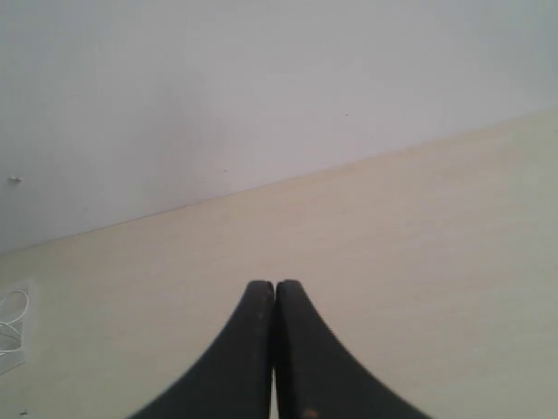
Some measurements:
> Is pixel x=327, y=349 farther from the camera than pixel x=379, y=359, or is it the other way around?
pixel x=379, y=359
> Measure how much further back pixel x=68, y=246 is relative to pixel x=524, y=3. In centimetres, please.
12.7 cm
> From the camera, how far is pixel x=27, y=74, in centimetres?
65.4 cm
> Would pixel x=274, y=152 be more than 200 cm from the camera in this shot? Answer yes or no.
no
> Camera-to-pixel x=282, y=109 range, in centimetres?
68.1 cm
